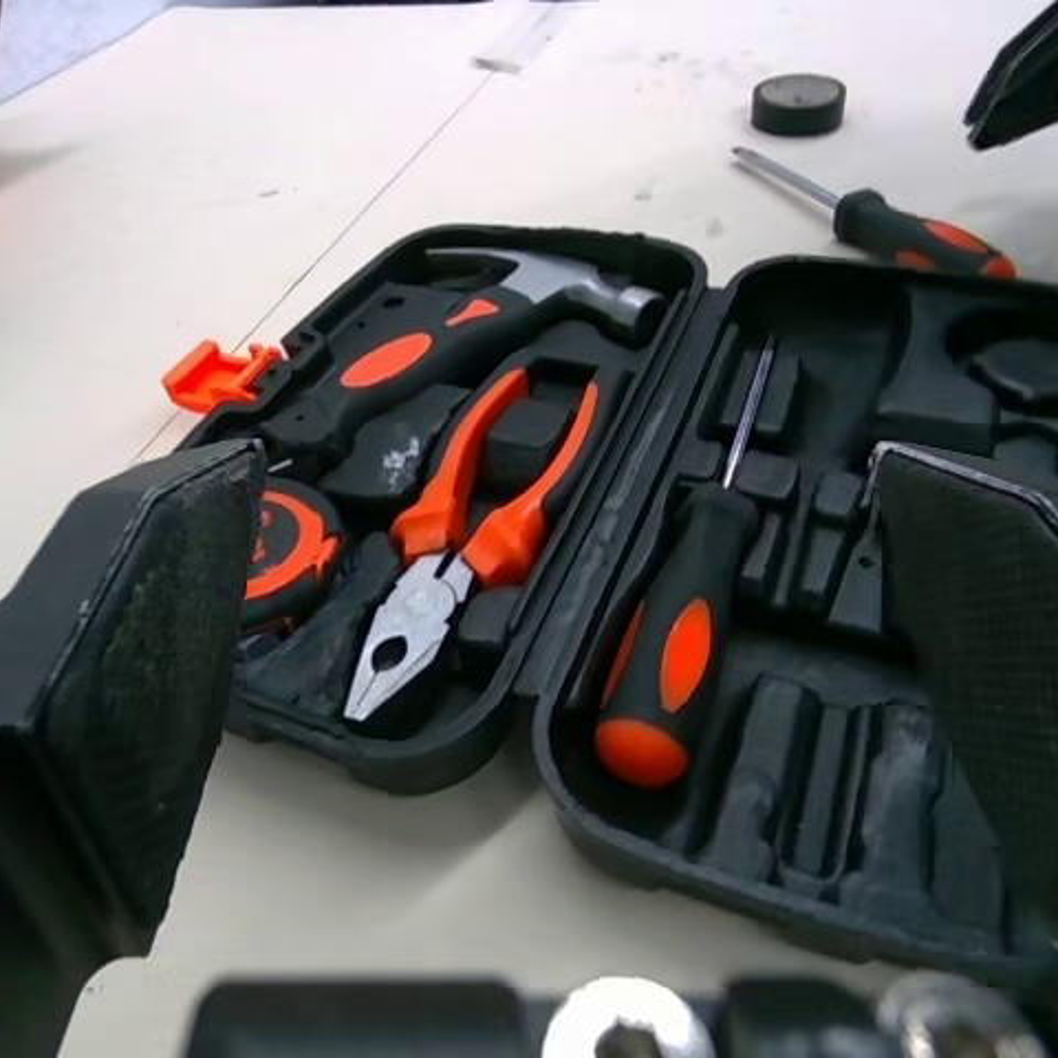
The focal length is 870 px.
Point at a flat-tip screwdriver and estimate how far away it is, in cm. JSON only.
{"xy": [898, 236], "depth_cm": 35.9}
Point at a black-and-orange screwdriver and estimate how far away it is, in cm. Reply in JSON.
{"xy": [664, 677], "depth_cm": 20.5}
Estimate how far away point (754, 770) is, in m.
0.202
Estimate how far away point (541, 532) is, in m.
0.250
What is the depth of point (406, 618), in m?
0.235
